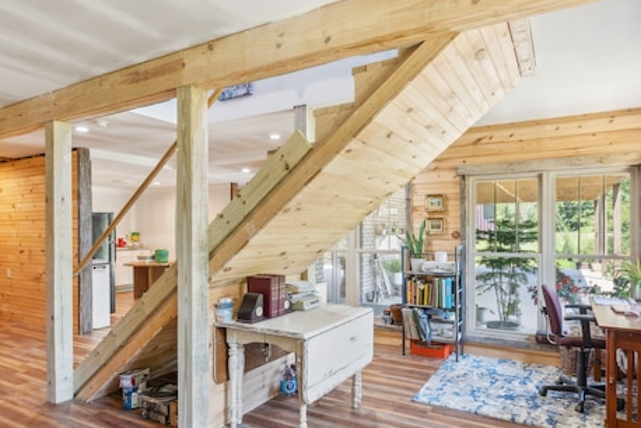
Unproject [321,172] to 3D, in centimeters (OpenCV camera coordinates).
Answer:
(1, -22, 227)

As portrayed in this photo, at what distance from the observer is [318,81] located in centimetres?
336

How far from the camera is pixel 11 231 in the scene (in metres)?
5.77

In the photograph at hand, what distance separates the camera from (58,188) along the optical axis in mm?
3267

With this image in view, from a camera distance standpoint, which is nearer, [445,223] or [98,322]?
[445,223]

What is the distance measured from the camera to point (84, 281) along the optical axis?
5.33m

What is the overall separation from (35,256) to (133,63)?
12.7 ft

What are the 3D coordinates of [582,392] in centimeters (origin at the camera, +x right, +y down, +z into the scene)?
(190, 129, 292)

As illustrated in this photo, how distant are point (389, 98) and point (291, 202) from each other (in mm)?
778

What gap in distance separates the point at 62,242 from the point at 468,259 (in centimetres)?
385

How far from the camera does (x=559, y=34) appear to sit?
2.49 m

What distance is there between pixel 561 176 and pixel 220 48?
3.59 metres

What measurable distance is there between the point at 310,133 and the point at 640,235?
11.0 ft

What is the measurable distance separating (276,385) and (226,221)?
1483 mm

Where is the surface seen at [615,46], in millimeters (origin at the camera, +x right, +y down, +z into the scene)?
(1874, -1059, 2656)

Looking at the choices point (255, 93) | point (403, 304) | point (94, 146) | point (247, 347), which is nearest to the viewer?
point (247, 347)

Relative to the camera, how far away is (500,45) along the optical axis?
7.66ft

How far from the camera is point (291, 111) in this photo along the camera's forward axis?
12.1 ft

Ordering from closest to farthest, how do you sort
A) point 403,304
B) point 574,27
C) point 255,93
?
1. point 574,27
2. point 255,93
3. point 403,304

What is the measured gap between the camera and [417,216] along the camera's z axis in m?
4.93

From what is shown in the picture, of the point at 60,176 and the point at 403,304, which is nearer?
the point at 60,176

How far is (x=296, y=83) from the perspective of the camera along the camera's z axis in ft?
11.2

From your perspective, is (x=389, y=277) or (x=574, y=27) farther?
(x=389, y=277)
